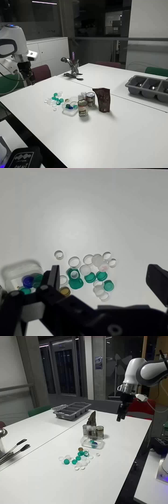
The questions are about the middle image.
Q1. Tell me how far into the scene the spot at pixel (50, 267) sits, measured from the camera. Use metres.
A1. That's 0.508 m.

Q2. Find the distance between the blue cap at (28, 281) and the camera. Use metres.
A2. Looks like 0.495 m.

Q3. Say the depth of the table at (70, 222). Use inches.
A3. Maybe 18.3 in.

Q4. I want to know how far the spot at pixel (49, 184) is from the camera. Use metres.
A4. 0.402 m or so.

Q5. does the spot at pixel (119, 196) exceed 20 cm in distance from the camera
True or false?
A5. true

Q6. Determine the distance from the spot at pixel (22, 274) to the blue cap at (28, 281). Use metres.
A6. Around 0.030 m.

